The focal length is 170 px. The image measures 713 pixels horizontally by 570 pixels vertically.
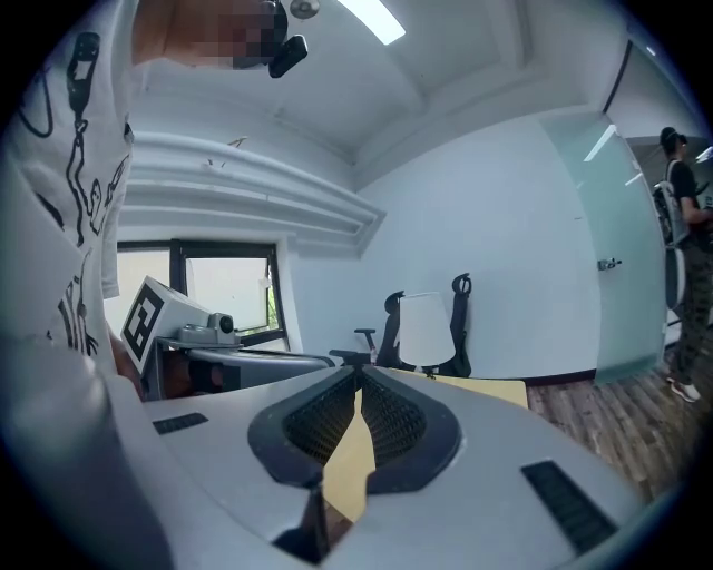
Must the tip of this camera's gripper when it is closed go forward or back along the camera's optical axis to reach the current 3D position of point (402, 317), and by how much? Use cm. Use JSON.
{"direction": "forward", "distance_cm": 32.8}

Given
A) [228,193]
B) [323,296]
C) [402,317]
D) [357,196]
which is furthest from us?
[323,296]

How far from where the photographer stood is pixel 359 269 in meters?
2.100

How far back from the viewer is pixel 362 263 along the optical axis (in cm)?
210.9

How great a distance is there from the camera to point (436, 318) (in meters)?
0.390

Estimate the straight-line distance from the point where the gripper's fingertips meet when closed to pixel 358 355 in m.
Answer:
1.329

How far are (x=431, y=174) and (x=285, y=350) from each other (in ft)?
7.549

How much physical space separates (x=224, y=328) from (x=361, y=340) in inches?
75.08

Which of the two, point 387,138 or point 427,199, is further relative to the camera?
point 387,138

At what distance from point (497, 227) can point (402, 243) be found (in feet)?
2.980

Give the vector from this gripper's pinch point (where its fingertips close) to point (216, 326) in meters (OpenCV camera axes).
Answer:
(-0.133, -0.011, 0.030)

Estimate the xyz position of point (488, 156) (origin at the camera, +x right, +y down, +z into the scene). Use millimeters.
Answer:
(1169, -1147, 1055)

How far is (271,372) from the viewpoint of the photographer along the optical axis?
0.318 feet

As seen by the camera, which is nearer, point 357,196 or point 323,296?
point 357,196

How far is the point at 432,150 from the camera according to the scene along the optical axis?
1390 millimetres

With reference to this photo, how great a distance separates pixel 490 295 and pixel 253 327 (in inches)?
88.76

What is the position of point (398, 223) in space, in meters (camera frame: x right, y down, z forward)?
(0.441, -0.666, 1.737)

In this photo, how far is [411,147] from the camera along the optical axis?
154.0 cm

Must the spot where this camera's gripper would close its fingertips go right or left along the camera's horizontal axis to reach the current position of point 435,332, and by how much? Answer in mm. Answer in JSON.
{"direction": "right", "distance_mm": 197}

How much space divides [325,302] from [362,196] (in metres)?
1.430

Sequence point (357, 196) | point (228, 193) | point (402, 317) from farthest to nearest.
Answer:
1. point (357, 196)
2. point (228, 193)
3. point (402, 317)

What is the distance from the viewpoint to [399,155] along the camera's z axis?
1.649 metres

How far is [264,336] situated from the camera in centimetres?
140.1

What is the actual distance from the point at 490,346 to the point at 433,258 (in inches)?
37.80

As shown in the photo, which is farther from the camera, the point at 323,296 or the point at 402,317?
the point at 323,296

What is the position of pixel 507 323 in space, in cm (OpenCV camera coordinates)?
(125.0, 32.5, 111.3)

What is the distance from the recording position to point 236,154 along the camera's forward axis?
704 millimetres
